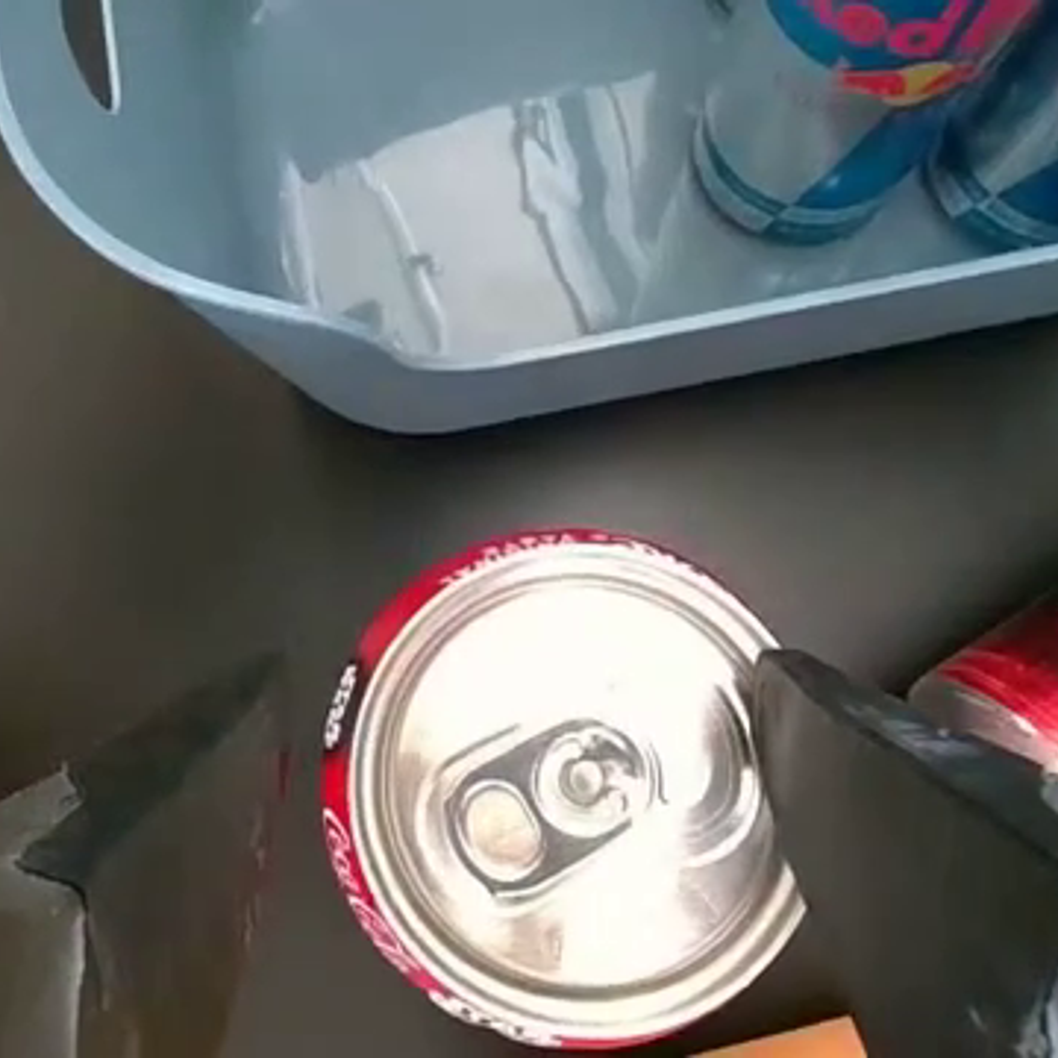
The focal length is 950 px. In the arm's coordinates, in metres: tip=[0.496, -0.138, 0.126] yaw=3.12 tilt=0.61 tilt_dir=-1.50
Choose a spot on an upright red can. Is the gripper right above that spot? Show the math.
Upright red can: at (562, 780)
Going straight down, the gripper lands at: (523, 698)
Gap right in the picture ≈ 0.004 m
Gap up in the picture ≈ -0.010 m
Picture right, in the arm's axes = (cos(yaw), sin(yaw)) = (cos(3.12), sin(3.12)) = (-1.000, 0.022)
Picture up, in the arm's axes = (-sin(yaw), cos(yaw)) = (-0.022, -1.000)
Move = gap right · picture right + gap up · picture up = 0.004 · (-1.000, 0.022) + (-0.010) · (-0.022, -1.000) = (-0.004, 0.010) m
Goal = tip + move = (0.496, -0.138) + (-0.004, 0.010) = (0.492, -0.128) m
Length of the move = √((-0.004)² + 0.010²) = 0.011 m
Lined up (within 0.02 m)? 0.011 < 0.02, so yes
